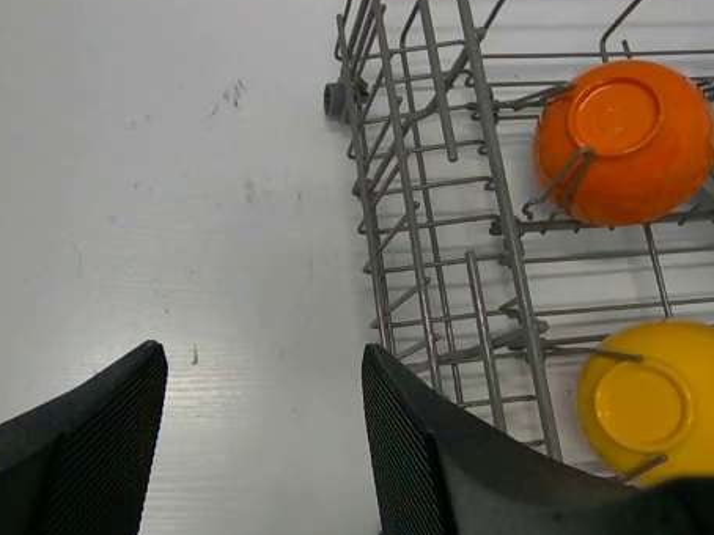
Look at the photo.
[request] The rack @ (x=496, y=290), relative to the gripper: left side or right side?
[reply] Confirmed: right.
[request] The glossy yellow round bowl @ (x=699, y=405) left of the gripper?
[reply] No
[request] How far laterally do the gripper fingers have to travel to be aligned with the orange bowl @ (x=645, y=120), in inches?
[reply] Maybe 8.9 in to the right.
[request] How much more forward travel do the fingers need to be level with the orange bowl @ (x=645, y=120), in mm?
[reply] Roughly 240 mm.
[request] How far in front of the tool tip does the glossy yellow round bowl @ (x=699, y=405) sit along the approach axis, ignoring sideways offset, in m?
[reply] The glossy yellow round bowl @ (x=699, y=405) is 0.082 m ahead.
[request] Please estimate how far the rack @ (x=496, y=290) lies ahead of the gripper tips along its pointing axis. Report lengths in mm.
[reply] Around 214 mm to go.
